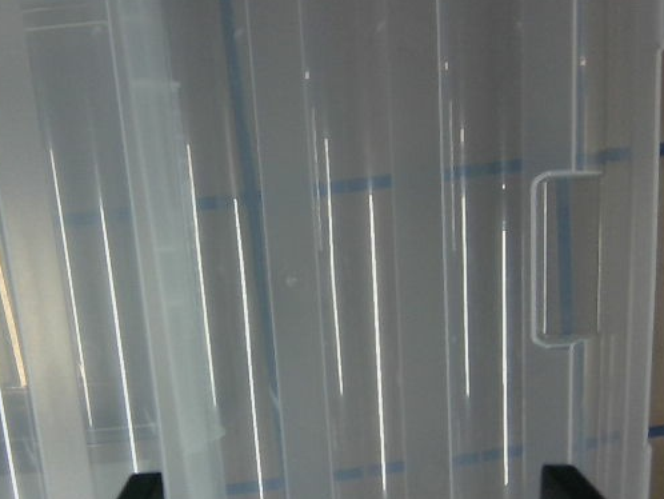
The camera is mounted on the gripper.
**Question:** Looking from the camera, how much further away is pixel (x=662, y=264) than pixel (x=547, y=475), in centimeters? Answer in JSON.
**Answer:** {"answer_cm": 37.0}

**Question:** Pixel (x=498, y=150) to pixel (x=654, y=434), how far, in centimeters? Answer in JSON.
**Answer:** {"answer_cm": 28.3}

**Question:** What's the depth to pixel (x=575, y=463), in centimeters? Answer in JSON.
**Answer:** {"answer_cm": 52.8}

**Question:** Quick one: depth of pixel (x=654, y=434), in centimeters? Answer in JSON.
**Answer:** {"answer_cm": 54.0}

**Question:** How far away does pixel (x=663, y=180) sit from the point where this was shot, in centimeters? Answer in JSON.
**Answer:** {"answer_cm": 50.0}

